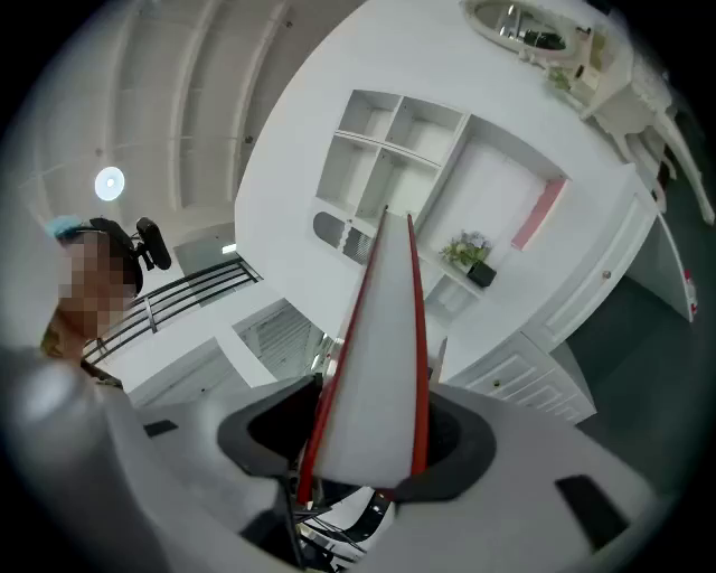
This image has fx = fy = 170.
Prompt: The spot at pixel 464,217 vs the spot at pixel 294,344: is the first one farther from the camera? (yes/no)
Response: no

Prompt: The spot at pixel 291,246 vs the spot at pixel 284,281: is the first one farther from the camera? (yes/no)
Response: no

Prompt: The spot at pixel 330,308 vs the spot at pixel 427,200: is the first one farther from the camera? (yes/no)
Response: yes

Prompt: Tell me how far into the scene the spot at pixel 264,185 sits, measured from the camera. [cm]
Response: 154cm

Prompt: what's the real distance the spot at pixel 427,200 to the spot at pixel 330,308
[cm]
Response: 133cm

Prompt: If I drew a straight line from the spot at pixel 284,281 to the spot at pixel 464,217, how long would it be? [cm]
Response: 193cm

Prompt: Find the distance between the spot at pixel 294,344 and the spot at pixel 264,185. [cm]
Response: 320cm

